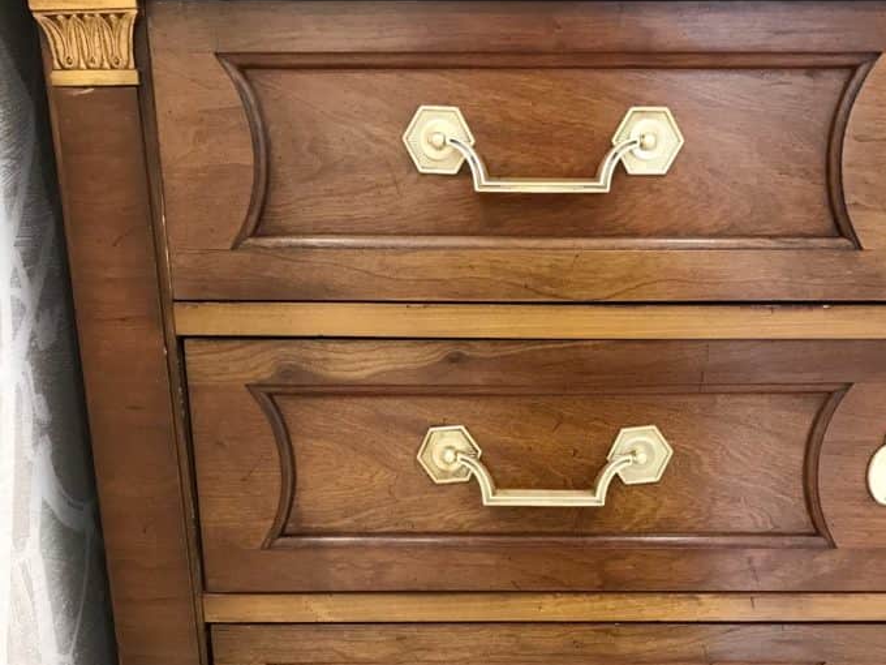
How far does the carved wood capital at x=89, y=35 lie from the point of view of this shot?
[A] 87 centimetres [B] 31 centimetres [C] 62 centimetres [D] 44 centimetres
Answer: A
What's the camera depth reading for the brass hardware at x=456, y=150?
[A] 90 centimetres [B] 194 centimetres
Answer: A
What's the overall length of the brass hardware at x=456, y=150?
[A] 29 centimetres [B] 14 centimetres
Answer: B
